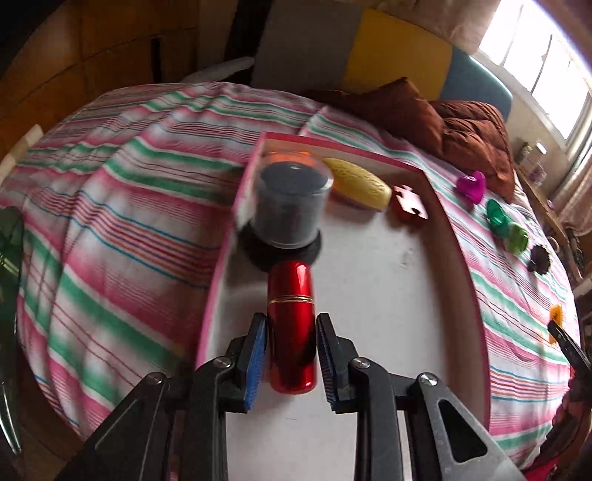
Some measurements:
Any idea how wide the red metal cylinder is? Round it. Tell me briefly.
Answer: Probably around 2 cm.
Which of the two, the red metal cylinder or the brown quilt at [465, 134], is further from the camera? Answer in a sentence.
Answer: The brown quilt is the farther one.
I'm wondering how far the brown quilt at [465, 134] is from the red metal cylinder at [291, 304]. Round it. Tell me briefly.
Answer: Around 50 cm, point to point.
